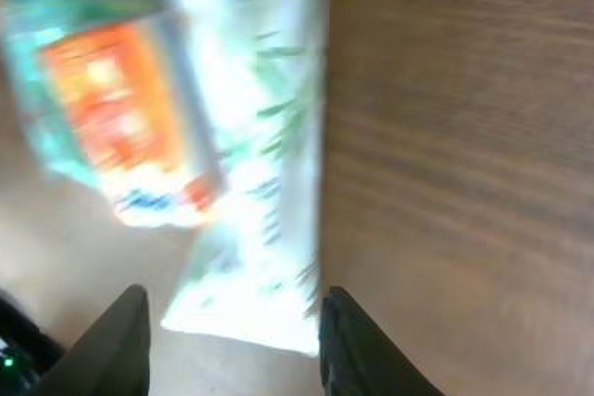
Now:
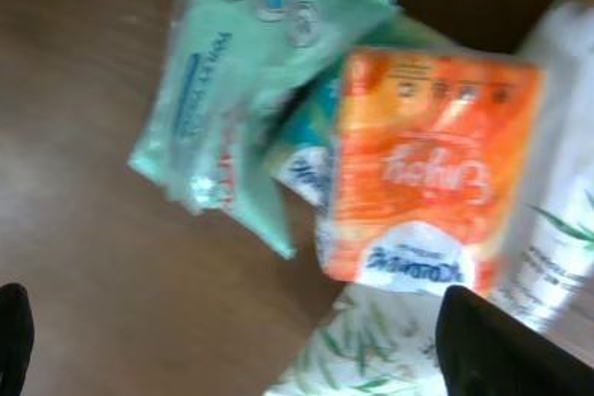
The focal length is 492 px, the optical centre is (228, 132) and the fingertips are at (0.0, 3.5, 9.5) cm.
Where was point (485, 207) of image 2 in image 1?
[163, 142]
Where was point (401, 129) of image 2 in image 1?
[87, 99]
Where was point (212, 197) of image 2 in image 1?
[76, 172]
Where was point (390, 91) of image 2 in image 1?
[69, 72]
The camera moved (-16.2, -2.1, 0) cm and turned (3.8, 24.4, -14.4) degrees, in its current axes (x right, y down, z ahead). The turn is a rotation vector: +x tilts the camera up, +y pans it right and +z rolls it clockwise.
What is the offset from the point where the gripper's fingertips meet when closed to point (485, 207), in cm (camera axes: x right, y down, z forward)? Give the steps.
In image 1: (163, 142)
Lens distortion: small
Without the rotation = (163, 142) rotated by (-3.8, -24.4, 14.4) degrees = (-82, 130)
Shift in x = -82 - 485 = -567 px
Pixels from centre = -82 - 228 = -310 px
Depth = (focal length * move right - pixels from centre * move ahead) / shift = (492 * (-16.2) - (-310) * 0) / (-567) = (-7970.4 - 0) / (-567) = -7970.4 / (-567) = 14.1 cm
Right of the camera = (x - centre x) * depth / focal length = (485 - 228) * 14.1 / 492 = 7.4 cm
Down from the camera = (y - centre y) * depth / focal length = (207 - 132) * 14.1 / 492 = 2.1 cm
From the fingertips = (right, down, depth) - fingertips = (7.4, 2.1, 14.1) - (0.0, 3.5, 9.5) = (7.4, -1.4, 4.6) cm
Between the fingers? no
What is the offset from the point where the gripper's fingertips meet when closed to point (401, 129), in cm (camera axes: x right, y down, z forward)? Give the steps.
In image 1: (87, 99)
Lens distortion: small
Without the rotation = (87, 99) rotated by (-3.8, -24.4, 14.4) degrees = (-173, 54)
Shift in x = -173 - 401 = -574 px
Pixels from centre = -173 - 228 = -401 px
Depth = (focal length * move right - pixels from centre * move ahead) / shift = (492 * (-16.2) - (-401) * 0) / (-574) = (-7970.4 - 0) / (-574) = -7970.4 / (-574) = 13.9 cm
Right of the camera = (x - centre x) * depth / focal length = (401 - 228) * 13.9 / 492 = 4.9 cm
Down from the camera = (y - centre y) * depth / focal length = (129 - 132) * 13.9 / 492 = -0.1 cm
From the fingertips = (right, down, depth) - fingertips = (4.9, -0.1, 13.9) - (0.0, 3.5, 9.5) = (4.9, -3.6, 4.4) cm
Between the fingers? no
